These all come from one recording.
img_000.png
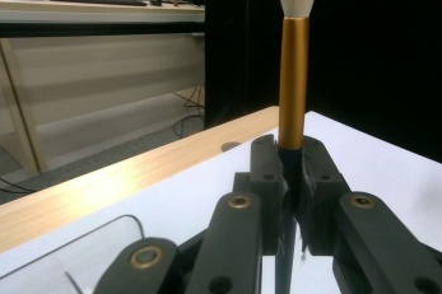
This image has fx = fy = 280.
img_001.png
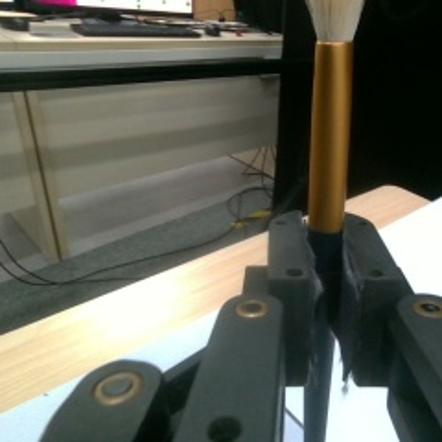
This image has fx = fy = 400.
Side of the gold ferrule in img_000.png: right.
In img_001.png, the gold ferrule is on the right.
